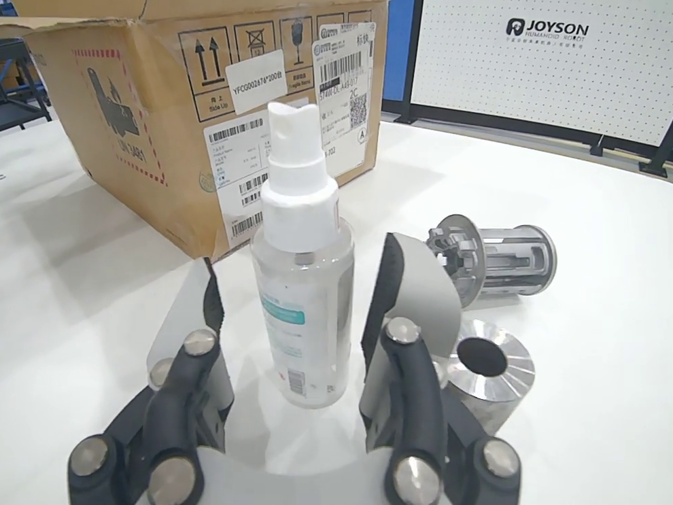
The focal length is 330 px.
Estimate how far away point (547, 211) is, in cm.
30.1
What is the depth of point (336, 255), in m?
0.121
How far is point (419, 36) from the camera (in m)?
2.069
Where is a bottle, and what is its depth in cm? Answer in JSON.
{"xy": [302, 245], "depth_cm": 11.7}
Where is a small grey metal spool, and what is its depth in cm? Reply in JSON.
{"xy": [490, 364], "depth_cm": 13.2}
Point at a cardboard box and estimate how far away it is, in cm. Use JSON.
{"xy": [136, 23], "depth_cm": 15.5}
